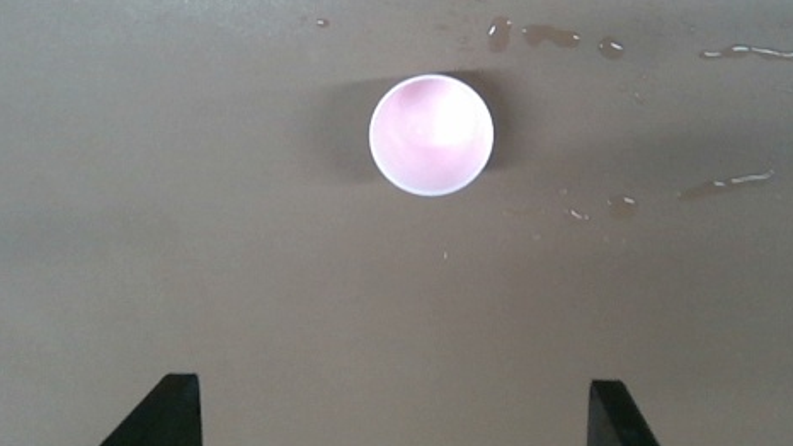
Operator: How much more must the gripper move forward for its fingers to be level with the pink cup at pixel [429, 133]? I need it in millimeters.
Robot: 332 millimeters more.
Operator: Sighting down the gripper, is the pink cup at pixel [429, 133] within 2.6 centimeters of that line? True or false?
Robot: False.
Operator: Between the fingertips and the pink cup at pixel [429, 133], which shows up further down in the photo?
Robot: In the photo, the fingertips appear further down.
